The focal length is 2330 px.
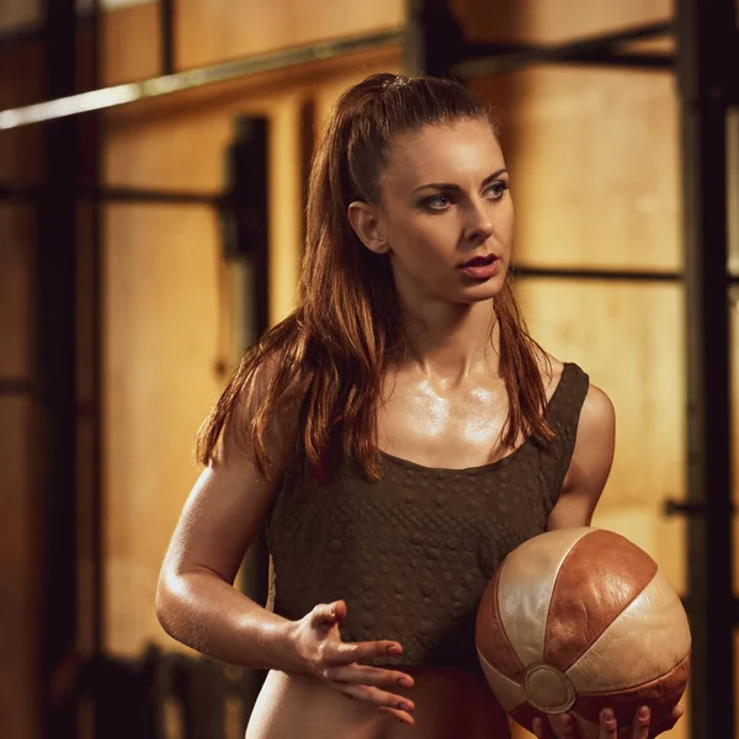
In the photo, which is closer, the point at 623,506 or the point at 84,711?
the point at 623,506

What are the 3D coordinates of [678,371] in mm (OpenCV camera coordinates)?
(786, 5, 5939)

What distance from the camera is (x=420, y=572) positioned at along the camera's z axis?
2789mm

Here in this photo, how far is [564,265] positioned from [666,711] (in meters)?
3.51

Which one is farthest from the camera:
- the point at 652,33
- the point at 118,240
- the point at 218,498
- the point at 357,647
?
the point at 118,240

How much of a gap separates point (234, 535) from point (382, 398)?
0.25 m

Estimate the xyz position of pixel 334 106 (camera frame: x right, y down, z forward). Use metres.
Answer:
(-0.04, -0.33, 2.94)

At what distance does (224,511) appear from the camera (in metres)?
2.87

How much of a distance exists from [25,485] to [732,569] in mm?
3671

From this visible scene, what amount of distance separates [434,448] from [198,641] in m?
0.37

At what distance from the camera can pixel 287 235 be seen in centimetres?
695

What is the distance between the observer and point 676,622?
264cm

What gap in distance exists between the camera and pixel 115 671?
7.94 meters

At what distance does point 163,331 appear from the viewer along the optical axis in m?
7.72

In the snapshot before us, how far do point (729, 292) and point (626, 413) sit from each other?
2.45ft

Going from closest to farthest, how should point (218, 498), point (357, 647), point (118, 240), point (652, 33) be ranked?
point (357, 647) → point (218, 498) → point (652, 33) → point (118, 240)

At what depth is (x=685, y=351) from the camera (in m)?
5.31

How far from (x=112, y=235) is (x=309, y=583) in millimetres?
5308

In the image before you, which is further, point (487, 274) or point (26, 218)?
point (26, 218)

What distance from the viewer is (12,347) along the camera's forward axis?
27.3 ft

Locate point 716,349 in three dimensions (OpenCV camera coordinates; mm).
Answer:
(783, -46, 5265)

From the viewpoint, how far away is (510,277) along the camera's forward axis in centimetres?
313

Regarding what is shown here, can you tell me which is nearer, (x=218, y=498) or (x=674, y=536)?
(x=218, y=498)
